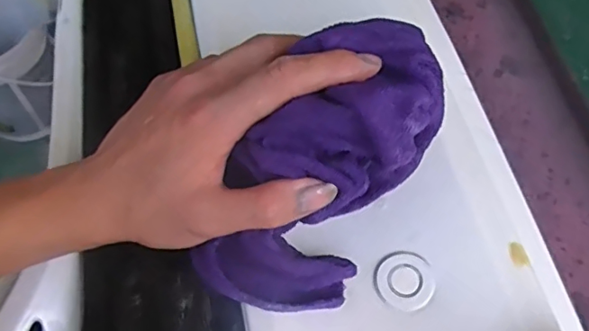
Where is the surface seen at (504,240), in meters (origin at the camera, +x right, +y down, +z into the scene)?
(0.117, 0.042, 0.306)

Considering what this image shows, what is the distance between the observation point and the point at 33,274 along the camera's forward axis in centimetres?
29.8

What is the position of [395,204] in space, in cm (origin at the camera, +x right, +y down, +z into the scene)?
(5.8, 2.2, 31.4)

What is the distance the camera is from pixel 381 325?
0.939ft

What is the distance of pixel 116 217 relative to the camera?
0.279 metres

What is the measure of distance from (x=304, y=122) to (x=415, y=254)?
0.344ft

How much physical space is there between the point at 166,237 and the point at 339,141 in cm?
10.1

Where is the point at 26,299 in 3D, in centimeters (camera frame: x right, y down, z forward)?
(-14.4, 7.2, 29.5)

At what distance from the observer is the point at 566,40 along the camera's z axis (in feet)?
5.841

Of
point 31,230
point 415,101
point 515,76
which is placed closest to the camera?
point 415,101

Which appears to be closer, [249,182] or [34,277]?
[249,182]

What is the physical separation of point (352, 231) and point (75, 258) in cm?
15.4

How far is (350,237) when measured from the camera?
302 millimetres

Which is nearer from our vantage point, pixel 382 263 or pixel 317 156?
pixel 317 156

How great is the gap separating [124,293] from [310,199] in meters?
0.119

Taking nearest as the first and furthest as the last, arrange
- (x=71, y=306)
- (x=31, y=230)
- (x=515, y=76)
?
(x=31, y=230), (x=71, y=306), (x=515, y=76)

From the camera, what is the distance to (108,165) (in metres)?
0.287

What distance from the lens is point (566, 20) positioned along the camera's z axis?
179.3 centimetres

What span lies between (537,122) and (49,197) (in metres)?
0.513

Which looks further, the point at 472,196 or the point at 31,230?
the point at 472,196

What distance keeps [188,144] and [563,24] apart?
184.2 centimetres

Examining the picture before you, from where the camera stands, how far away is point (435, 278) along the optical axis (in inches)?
11.60

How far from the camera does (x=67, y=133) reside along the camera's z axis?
351 mm
